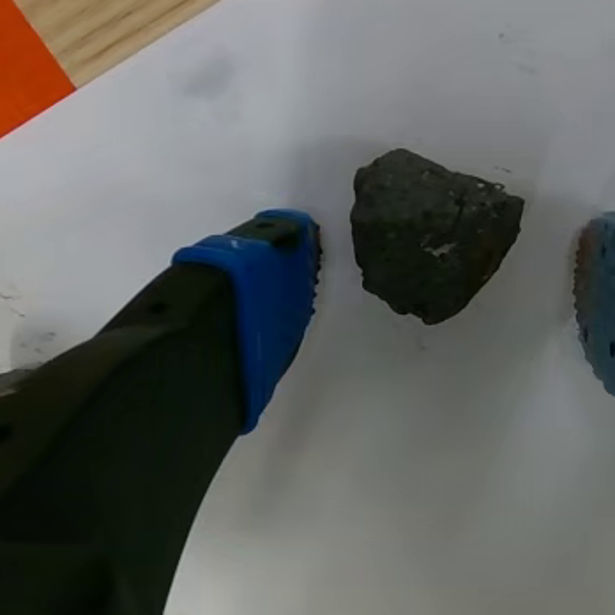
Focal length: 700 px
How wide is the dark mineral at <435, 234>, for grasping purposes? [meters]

0.024

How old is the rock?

I can't tell the rock's age from a photo.

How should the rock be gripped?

Firmly, across its opposite sides.

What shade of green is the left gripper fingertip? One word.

Blue

